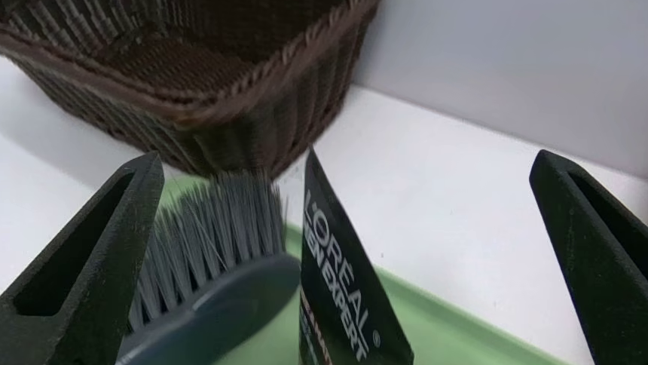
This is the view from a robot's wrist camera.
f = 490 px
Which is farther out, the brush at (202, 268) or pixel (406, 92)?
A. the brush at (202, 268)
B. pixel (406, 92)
B
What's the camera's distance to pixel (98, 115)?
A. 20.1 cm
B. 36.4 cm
B
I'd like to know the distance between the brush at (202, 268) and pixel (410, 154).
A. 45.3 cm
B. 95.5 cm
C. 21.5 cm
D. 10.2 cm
C
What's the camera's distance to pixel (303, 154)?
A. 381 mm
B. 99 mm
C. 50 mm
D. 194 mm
A
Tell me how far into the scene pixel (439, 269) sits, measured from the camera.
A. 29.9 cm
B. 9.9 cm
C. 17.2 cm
A
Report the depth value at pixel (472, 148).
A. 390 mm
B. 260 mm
A
